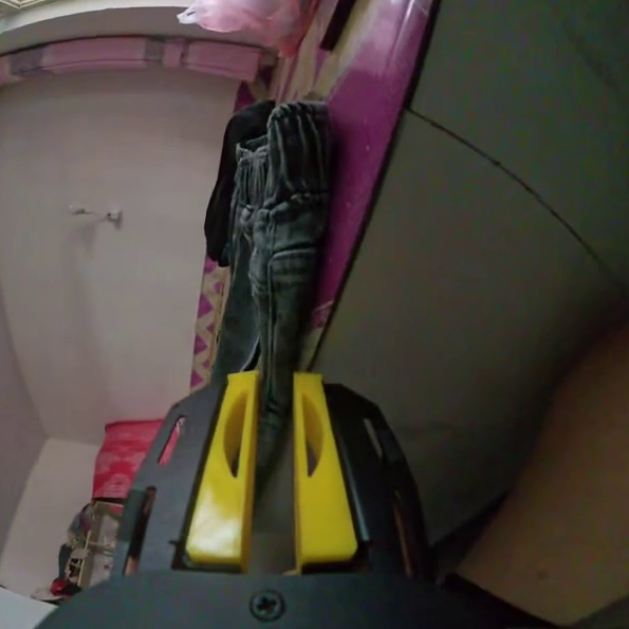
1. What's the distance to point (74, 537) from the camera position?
189.2 centimetres
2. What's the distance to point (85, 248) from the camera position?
199.1 centimetres
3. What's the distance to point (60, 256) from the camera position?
194.4 centimetres
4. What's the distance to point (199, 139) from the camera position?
187.8 centimetres
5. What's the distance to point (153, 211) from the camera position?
203.1 centimetres
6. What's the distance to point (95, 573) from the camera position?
172.3 centimetres
